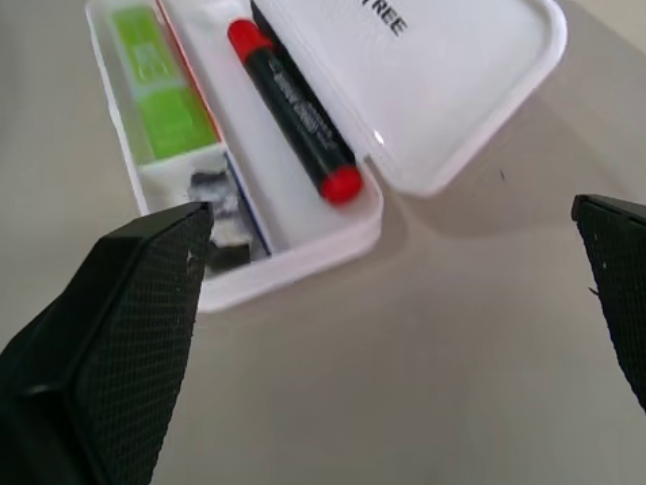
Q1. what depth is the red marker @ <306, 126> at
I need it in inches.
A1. 9.3 in.

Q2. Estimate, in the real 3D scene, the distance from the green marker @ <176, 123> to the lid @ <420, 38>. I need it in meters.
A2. 0.115 m.

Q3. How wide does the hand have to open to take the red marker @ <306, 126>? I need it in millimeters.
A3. 17 mm.

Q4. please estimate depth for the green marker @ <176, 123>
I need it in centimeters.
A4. 24.3 cm.

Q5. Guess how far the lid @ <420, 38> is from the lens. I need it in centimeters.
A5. 22.5 cm.

